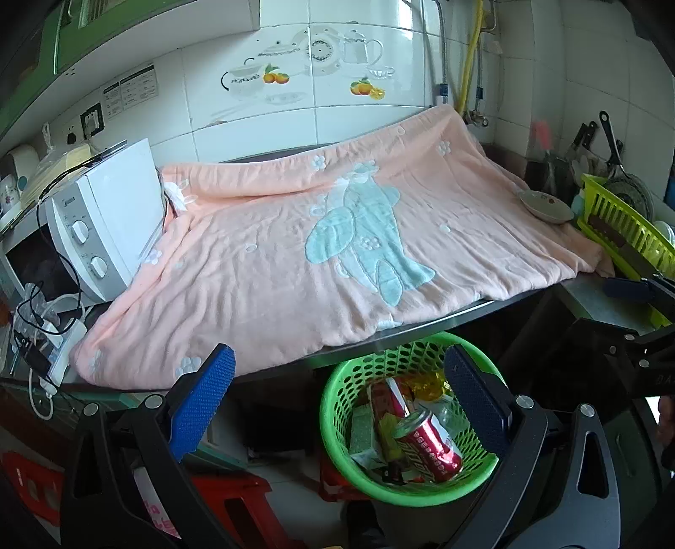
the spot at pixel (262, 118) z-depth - 55.8 cm
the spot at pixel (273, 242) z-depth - 48.2 cm
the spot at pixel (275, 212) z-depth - 57.7 cm
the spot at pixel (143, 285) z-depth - 37.1 cm
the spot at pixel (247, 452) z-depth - 71.2 cm
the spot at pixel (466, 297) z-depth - 32.9 cm
